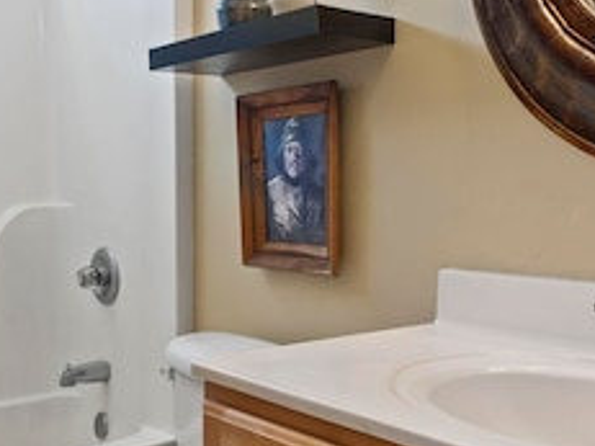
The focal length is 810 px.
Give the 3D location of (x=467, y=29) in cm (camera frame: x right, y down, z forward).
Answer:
(31, -35, 150)

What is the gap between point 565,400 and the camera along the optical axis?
1.15 m

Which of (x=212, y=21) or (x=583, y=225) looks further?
(x=212, y=21)

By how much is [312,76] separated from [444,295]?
60 centimetres

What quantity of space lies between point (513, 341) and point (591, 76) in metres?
0.45

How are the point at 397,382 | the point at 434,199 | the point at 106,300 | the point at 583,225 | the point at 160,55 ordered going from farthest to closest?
the point at 106,300 → the point at 160,55 → the point at 434,199 → the point at 583,225 → the point at 397,382

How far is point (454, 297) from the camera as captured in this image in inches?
58.4

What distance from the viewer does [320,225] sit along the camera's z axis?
178cm

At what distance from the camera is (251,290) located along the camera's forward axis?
6.60ft

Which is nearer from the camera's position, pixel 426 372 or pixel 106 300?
pixel 426 372

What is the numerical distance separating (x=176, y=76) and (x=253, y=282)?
1.96ft

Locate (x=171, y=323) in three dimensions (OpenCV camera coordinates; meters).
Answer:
(-0.34, 0.27, 2.20)

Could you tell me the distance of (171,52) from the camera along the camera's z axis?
1.89 m

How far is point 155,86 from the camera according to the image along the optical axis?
2.27m

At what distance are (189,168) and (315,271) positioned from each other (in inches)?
22.0

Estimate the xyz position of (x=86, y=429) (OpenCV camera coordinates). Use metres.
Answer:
(-0.69, 0.68, 2.66)

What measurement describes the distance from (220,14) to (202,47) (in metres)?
0.10

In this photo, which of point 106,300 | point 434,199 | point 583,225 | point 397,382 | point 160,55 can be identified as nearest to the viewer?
point 397,382

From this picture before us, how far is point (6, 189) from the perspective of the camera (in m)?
2.85

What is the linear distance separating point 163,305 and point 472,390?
1.25 m

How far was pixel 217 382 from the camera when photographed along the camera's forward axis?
1180mm

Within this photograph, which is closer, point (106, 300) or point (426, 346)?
point (426, 346)

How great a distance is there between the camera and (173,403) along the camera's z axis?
79.5 inches
